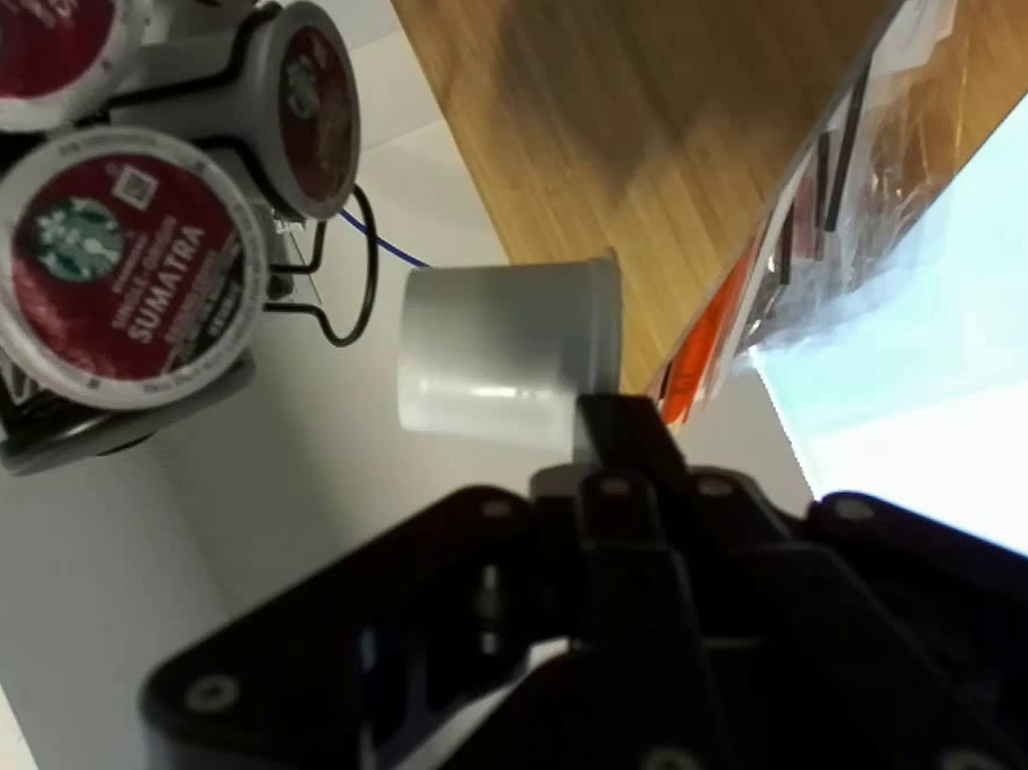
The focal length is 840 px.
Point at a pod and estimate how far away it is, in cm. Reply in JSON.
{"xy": [494, 351], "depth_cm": 17.8}
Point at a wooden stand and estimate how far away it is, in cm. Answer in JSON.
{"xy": [591, 210], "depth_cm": 29.1}
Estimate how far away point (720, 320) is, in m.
0.31
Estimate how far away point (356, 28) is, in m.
0.84
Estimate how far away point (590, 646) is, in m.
0.09
